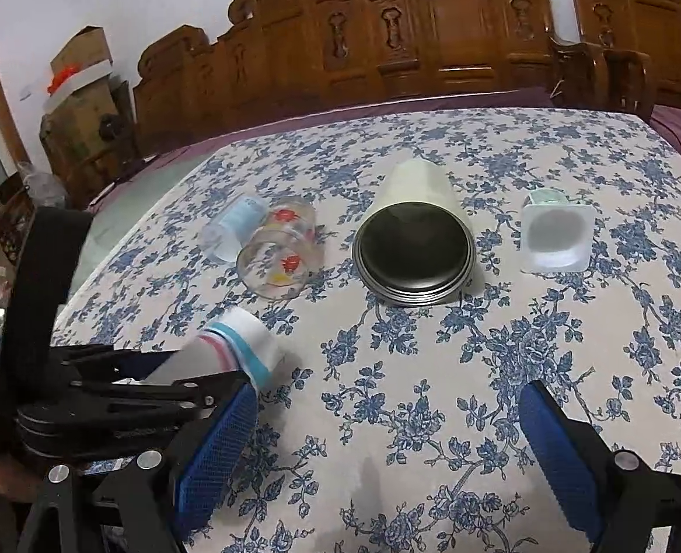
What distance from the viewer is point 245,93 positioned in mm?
1461

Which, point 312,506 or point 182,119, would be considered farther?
point 182,119

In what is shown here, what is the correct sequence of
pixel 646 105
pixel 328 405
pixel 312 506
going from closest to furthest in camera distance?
pixel 312 506
pixel 328 405
pixel 646 105

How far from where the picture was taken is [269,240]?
1.017 feet

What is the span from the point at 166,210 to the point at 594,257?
27.19 inches

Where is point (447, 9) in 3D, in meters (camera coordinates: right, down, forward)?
(0.352, -0.996, 1.012)

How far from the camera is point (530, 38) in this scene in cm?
94.7

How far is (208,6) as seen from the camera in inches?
50.93

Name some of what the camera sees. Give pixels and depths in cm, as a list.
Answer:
- small white cup (556, 235): 25.2 cm

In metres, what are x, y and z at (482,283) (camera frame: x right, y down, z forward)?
(0.118, 0.006, 0.282)

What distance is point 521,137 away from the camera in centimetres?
48.7

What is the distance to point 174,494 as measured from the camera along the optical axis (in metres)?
0.067

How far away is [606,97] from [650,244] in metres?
0.540

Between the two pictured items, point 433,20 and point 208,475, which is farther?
point 433,20

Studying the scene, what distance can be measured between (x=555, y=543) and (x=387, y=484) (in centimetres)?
10.5

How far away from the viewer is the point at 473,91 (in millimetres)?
1132

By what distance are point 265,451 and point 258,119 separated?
5.107 feet

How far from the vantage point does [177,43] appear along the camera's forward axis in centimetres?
143.2
